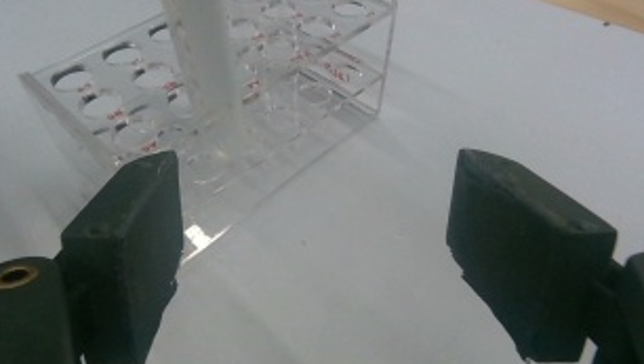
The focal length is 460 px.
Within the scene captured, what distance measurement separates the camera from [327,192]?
0.769 feet

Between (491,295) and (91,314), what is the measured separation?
0.07 meters

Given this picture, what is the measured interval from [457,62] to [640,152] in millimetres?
116

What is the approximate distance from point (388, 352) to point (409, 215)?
70 mm

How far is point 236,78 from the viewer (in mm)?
186

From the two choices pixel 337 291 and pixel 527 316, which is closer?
pixel 527 316

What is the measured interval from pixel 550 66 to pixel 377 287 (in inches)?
8.00

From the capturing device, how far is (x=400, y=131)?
0.27 metres

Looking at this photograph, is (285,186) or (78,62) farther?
(285,186)

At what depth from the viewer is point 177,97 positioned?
0.18 meters

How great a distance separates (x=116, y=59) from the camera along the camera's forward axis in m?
0.20

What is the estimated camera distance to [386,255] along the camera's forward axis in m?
0.21

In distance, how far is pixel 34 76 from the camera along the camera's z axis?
179mm

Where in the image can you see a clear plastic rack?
(245, 83)

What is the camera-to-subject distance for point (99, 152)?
0.510 ft

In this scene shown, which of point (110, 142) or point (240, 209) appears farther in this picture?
point (240, 209)

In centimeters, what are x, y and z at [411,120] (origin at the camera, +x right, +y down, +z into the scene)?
(5.1, -3.5, 27.2)

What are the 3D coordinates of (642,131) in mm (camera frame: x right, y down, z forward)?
(178, -28, 269)
